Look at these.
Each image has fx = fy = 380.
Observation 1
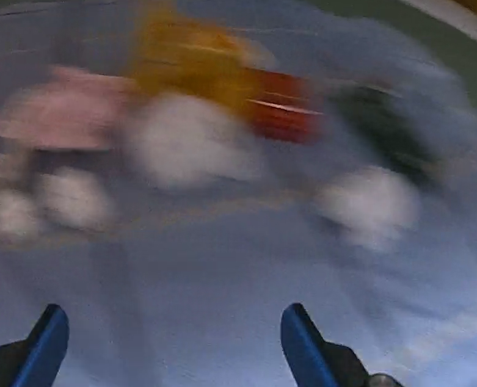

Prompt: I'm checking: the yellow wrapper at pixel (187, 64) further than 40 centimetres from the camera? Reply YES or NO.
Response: NO.

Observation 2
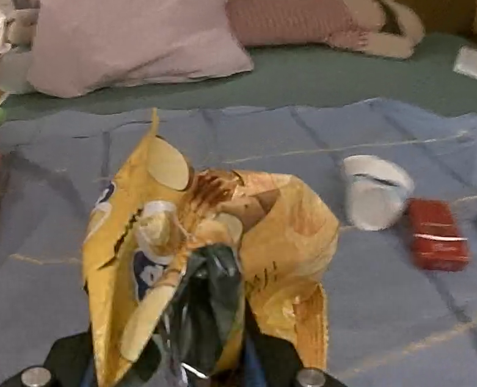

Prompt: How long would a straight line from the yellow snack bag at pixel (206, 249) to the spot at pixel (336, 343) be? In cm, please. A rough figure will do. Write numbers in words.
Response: Twenty-three centimetres.

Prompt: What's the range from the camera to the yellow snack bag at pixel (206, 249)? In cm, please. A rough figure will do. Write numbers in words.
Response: Nine centimetres.

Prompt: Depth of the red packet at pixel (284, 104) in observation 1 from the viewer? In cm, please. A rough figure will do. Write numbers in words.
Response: Thirty-six centimetres.

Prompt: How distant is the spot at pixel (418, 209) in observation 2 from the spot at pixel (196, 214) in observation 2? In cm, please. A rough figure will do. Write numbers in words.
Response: Thirty-five centimetres.

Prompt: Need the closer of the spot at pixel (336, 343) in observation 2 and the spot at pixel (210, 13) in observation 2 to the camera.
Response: The spot at pixel (336, 343) in observation 2.

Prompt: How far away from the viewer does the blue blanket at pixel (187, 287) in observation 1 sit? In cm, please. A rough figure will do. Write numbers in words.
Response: Twenty-four centimetres.

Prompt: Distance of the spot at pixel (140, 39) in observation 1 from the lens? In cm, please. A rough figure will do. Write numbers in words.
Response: Thirty-one centimetres.

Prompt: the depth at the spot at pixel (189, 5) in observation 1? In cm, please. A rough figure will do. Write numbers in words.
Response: Fifty-six centimetres.

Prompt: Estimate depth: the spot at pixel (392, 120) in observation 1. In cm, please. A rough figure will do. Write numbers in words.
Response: Thirty-five centimetres.

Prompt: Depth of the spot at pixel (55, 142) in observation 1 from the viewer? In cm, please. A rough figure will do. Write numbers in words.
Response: Twenty-six centimetres.

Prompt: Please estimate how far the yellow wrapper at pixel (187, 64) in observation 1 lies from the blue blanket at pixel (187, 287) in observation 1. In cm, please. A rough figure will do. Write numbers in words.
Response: Eighteen centimetres.

